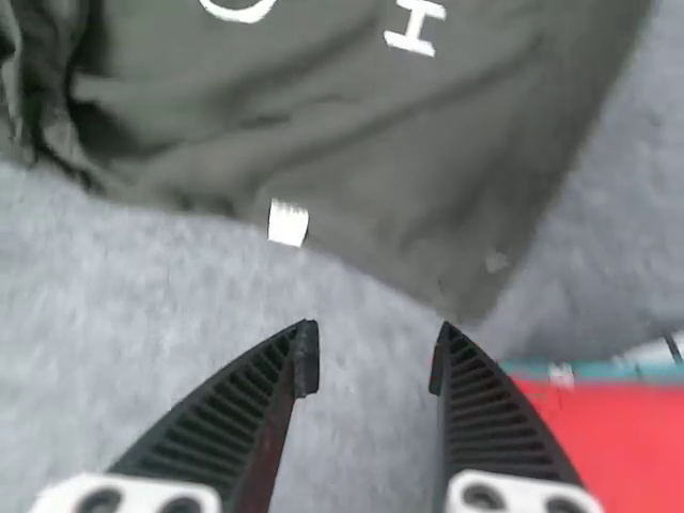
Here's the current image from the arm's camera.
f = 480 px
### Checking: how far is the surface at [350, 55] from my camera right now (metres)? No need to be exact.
~0.19 metres.

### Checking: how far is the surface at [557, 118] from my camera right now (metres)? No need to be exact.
~0.20 metres.

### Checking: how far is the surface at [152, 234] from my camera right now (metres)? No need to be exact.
~0.20 metres.

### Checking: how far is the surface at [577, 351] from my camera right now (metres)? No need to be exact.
~0.23 metres.

